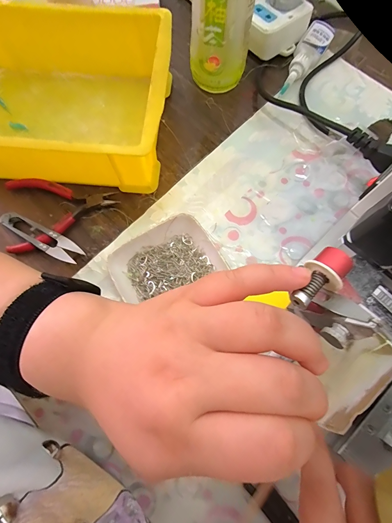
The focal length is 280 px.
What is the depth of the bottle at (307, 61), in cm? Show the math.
Opposite edges: (327, 22), (277, 97)
Real span across the line of sight ≈ 11.1 cm
Span in pixels = √((327 − 277)² + (97 − 22)²) = 90 px
Depth = focal length × real span / span in pixels = 280 × 11.1 / 90 = 34.5 cm
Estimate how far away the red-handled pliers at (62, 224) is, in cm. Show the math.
Opposite edges: (6, 251), (115, 192)
Real span across the line of sight ≈ 13.1 cm
Span in pixels = √((115 − 6)² + (251 − 192)²) = 124 px
Depth = focal length × real span / span in pixels = 280 × 13.1 / 124 = 29.6 cm
